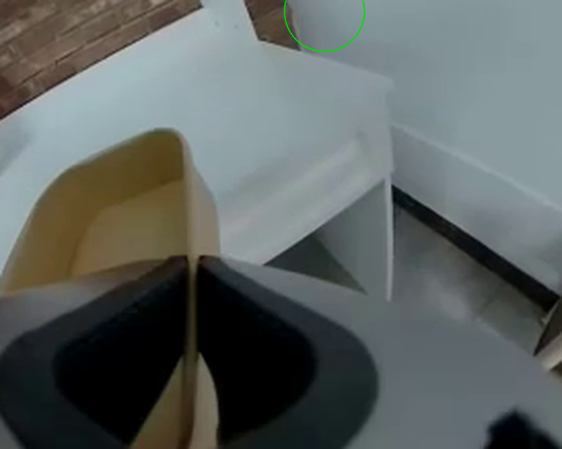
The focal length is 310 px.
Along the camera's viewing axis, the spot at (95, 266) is 6 inches out.
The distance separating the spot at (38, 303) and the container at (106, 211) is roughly 5 inches.
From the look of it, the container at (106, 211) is 7 inches from the camera.
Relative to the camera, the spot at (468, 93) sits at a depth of 26 inches.
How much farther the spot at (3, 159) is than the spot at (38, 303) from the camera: 20 inches.
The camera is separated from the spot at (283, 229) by 17 inches.
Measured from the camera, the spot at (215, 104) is 19 inches away.
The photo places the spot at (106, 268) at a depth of 6 inches.
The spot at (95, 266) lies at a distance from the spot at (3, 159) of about 29 inches.
